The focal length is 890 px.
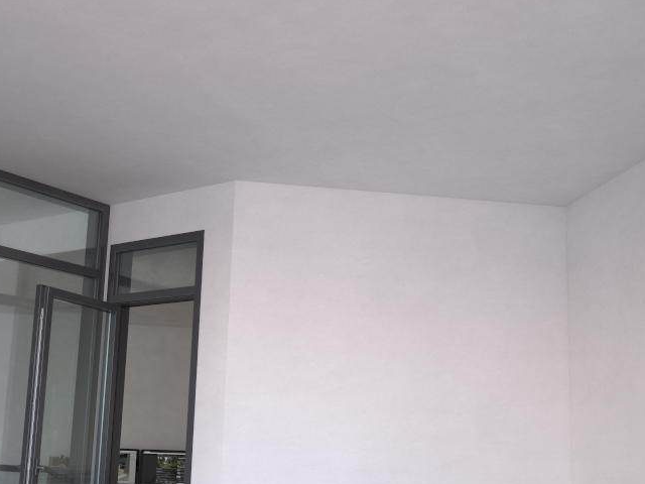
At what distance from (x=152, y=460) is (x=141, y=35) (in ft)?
22.7

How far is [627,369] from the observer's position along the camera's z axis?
5.23 metres

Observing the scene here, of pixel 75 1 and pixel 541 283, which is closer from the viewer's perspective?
pixel 75 1

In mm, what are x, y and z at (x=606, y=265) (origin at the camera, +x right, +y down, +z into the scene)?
(1767, 150, 5597)

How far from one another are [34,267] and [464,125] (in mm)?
2995

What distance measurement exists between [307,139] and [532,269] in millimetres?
1968

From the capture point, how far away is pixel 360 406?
18.6ft

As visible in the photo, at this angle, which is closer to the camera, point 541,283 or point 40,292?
point 40,292

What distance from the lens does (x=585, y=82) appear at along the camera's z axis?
4.26 metres

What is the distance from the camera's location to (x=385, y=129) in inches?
193

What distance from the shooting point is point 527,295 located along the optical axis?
6044 millimetres

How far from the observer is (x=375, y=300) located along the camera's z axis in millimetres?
5844

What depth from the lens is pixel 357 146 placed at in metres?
5.18

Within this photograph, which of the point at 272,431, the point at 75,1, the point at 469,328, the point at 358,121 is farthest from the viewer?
the point at 469,328

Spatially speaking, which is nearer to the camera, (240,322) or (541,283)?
(240,322)

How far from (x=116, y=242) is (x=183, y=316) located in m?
3.24

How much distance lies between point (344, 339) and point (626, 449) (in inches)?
71.7

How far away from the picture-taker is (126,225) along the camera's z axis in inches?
251

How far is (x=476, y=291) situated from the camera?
5.98 meters

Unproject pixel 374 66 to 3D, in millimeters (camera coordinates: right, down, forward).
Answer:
(236, -801, 4144)

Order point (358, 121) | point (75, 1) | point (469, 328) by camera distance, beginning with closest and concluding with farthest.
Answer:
1. point (75, 1)
2. point (358, 121)
3. point (469, 328)

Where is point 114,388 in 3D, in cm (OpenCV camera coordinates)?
(-143, 101, 608)

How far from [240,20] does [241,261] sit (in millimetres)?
2250
